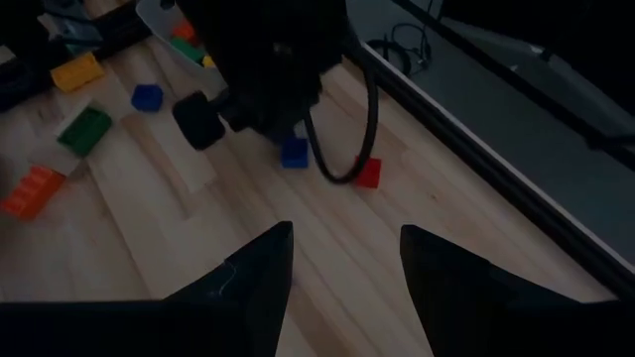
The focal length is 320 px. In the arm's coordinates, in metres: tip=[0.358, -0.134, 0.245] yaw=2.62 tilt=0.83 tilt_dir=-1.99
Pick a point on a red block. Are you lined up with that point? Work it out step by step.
Red block: pixel (367, 179)
Spot straight below the gripper: (355, 306)
Offset right in the image ≈ 0.020 m
Offset up in the image ≈ 0.140 m
Image right, in the arm's axes = (cos(yaw), sin(yaw)) = (cos(2.62), sin(2.62)) = (-0.867, 0.498)
Image up, in the arm's axes = (-sin(yaw), cos(yaw)) = (-0.498, -0.867)
Move = offset right × image right + offset up × image up = 0.020 × (-0.867, 0.498) + 0.140 × (-0.498, -0.867) = (-0.087, -0.111) m
Target = tip + move = (0.358, -0.134) + (-0.087, -0.111) = (0.271, -0.245) m
Distance to move = √((-0.087)² + (-0.111)²) = 0.141 m
Lined up (within 0.02 m)? 0.141 ≥ 0.02, so no
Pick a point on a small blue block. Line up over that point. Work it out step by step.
Small blue block: pixel (149, 92)
Spot straight below the gripper: (355, 306)
Offset right in the image ≈ -0.278 m
Offset up in the image ≈ 0.279 m
Image right, in the arm's axes = (cos(yaw), sin(yaw)) = (cos(2.62), sin(2.62)) = (-0.867, 0.498)
Image up, in the arm's axes = (-sin(yaw), cos(yaw)) = (-0.498, -0.867)
Move = offset right × image right + offset up × image up = -0.278 × (-0.867, 0.498) + 0.279 × (-0.498, -0.867) = (0.102, -0.380) m
Target = tip + move = (0.358, -0.134) + (0.102, -0.380) = (0.460, -0.514) m
Distance to move = √(0.102² + (-0.380)²) = 0.393 m
Lined up already (within 0.02 m)? 0.393 ≥ 0.02, so no
